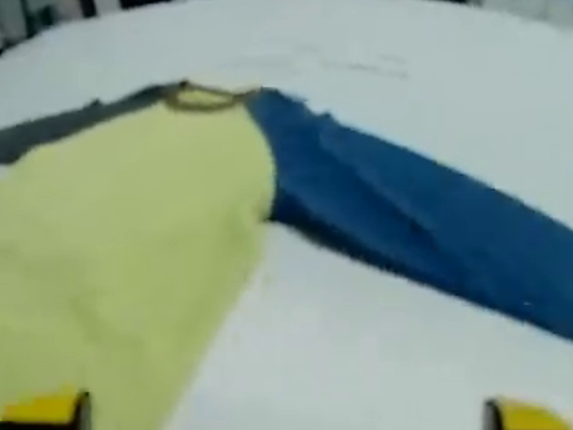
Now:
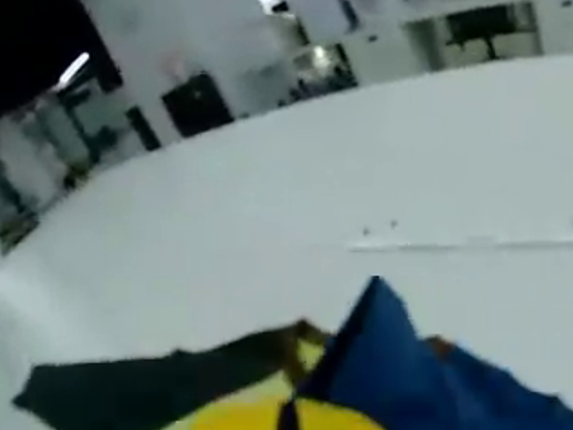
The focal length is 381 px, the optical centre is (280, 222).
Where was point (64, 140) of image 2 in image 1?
[6, 12]
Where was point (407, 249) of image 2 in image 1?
[267, 61]
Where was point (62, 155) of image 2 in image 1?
[1, 26]
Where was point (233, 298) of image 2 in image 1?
[141, 79]
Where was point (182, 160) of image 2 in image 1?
[124, 20]
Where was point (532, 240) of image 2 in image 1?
[353, 66]
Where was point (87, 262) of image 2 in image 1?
[27, 78]
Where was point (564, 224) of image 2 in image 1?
[383, 65]
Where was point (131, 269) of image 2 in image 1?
[66, 75]
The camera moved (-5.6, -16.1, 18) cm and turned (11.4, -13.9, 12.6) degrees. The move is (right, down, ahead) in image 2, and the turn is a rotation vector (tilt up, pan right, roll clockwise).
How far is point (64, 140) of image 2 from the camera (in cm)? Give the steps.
In image 1: (6, 12)
Lens distortion: too large to triangulate
Estimated depth ≈ 522.8 cm
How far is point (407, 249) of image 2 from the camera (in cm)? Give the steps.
In image 1: (267, 61)
Lens distortion: too large to triangulate
Estimated depth ≈ 37.3 cm
